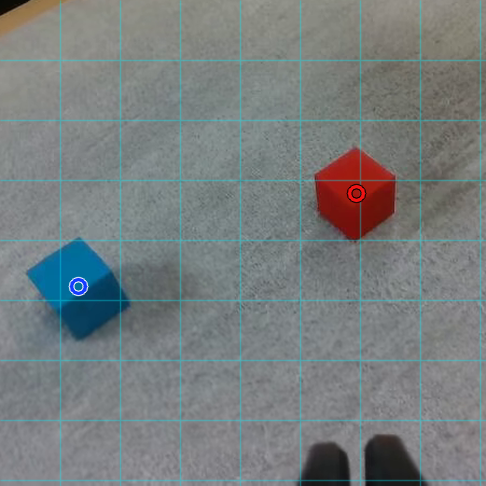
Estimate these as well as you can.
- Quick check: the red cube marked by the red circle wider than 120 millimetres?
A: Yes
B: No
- B
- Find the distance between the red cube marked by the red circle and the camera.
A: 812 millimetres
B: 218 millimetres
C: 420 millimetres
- C
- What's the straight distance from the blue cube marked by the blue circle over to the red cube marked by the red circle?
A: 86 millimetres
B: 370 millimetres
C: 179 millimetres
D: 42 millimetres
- C
